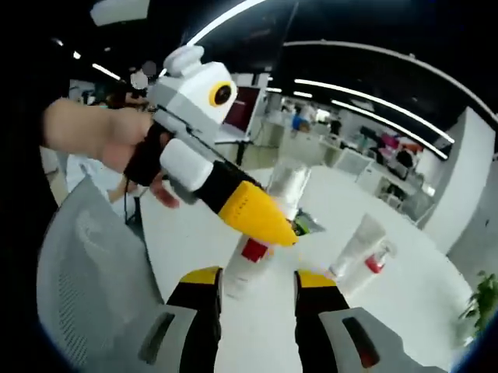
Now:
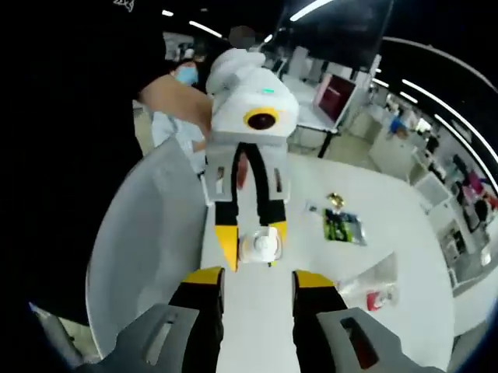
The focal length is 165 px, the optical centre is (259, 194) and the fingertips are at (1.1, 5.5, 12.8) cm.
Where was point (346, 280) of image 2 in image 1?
[337, 264]
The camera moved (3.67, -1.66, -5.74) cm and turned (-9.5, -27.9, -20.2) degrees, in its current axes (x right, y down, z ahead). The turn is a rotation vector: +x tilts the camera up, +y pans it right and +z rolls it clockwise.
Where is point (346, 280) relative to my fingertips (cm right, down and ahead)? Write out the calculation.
In image 1: (337, 264)
Lens distortion: too large to triangulate
Estimated depth ≈ 24.3 cm
Right of the camera ≈ 16.0 cm
Down from the camera ≈ 15.9 cm
From the fingertips = (right, down, depth) - fingertips = (16.0, 15.9, 24.3) - (1.1, 5.5, 12.8) = (14.9, 10.4, 11.5) cm
Between the fingers? no
